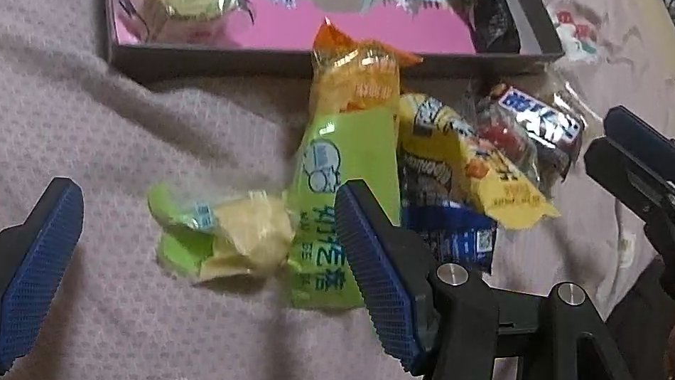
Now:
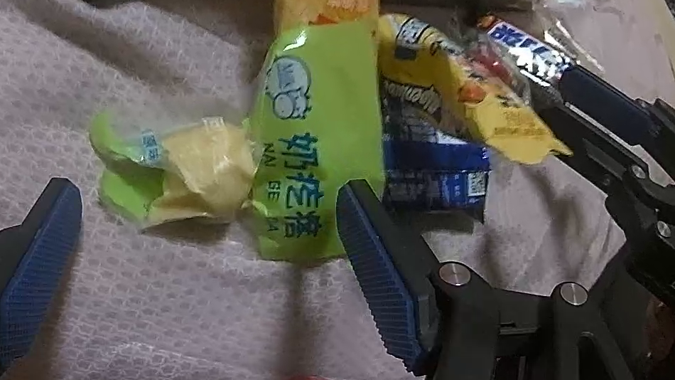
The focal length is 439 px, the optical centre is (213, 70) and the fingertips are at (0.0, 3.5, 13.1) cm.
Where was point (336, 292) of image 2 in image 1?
[358, 336]
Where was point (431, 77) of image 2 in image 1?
[444, 153]
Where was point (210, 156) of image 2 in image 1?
[255, 223]
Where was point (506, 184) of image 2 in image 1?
[512, 239]
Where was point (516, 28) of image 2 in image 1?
[526, 95]
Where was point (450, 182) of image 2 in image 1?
[460, 240]
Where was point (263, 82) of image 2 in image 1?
[301, 161]
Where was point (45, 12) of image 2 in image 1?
[110, 95]
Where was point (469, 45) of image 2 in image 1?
[481, 113]
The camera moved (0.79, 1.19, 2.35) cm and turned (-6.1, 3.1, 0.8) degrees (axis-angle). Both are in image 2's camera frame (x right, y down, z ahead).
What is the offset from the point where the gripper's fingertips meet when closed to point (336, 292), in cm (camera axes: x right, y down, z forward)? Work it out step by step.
Match in image 1: (358, 336)
Lens distortion: too large to triangulate
Depth ~ 14.1 cm
Right of the camera ~ 4.5 cm
Down from the camera ~ 8.1 cm
Offset = (right, down, depth) - fingertips = (4.5, 8.1, 14.1) - (0.0, 3.5, 13.1) = (4.5, 4.6, 1.0) cm
Between the fingers? no
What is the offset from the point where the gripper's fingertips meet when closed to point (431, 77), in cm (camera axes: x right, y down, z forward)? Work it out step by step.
Match in image 1: (444, 153)
Lens distortion: too large to triangulate
Depth ~ 12.9 cm
Right of the camera ~ 7.0 cm
Down from the camera ~ 0.2 cm
Offset = (right, down, depth) - fingertips = (7.0, 0.2, 12.9) - (0.0, 3.5, 13.1) = (7.0, -3.3, -0.2) cm
Between the fingers? no
